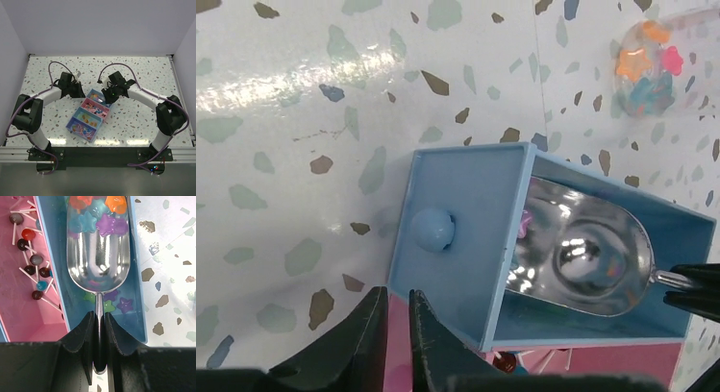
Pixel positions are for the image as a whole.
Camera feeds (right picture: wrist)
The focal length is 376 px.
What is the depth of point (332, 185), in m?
0.171
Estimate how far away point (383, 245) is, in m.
0.191
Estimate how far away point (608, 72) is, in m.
0.248
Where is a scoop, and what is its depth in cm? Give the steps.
Pixel: (585, 259)
Opposite edges: (525, 235), (696, 284)
Apparent span = sqrt((696 - 525)^2 + (284 - 235)^2) = 178 px
Physical span ≈ 9.1 cm
Distance from the camera = focal length * physical span / apparent span = 376 * 9.1 / 178 = 19.2 cm
